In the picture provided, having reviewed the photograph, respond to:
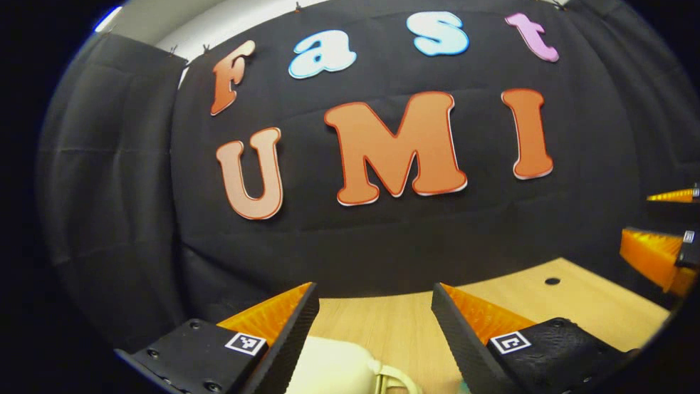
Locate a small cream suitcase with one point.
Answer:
(336, 386)

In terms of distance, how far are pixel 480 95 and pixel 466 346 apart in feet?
2.183

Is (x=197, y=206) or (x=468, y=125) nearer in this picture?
(x=468, y=125)

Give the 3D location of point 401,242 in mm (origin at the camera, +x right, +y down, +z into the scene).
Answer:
(153, 157, 657)

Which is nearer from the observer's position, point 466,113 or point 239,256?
point 466,113

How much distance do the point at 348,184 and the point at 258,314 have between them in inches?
22.42

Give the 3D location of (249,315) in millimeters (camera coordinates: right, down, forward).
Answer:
(-55, 72, 98)

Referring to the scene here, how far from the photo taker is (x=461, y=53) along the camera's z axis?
18.94 inches

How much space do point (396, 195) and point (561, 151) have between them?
1.831 ft

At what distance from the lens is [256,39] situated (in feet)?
2.097

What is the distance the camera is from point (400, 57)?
53.7cm

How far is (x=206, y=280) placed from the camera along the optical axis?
960 mm

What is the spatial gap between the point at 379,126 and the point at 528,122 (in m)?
0.444

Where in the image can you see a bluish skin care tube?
(463,390)

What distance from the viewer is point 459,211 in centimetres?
59.5

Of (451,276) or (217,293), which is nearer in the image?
(451,276)

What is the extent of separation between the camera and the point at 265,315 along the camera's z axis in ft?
0.334

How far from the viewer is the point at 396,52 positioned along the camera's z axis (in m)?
0.535

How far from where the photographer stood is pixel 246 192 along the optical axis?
0.762 metres
